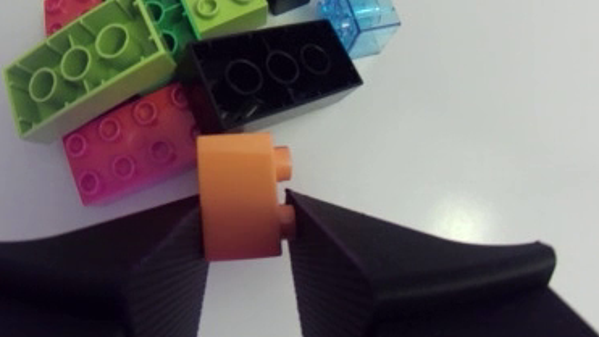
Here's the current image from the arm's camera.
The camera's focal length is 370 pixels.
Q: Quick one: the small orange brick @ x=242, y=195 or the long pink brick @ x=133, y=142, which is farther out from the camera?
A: Farther: the long pink brick
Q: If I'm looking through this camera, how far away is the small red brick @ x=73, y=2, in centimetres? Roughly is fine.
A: Estimated at 13 centimetres.
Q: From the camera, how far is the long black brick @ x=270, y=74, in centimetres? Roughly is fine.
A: 12 centimetres.
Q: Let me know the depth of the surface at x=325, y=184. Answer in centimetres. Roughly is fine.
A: Somewhere near 16 centimetres.
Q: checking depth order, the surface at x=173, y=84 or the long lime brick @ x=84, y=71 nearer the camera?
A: The long lime brick @ x=84, y=71 is closer.
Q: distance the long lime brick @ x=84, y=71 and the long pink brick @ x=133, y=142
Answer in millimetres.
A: Close to 33 millimetres.
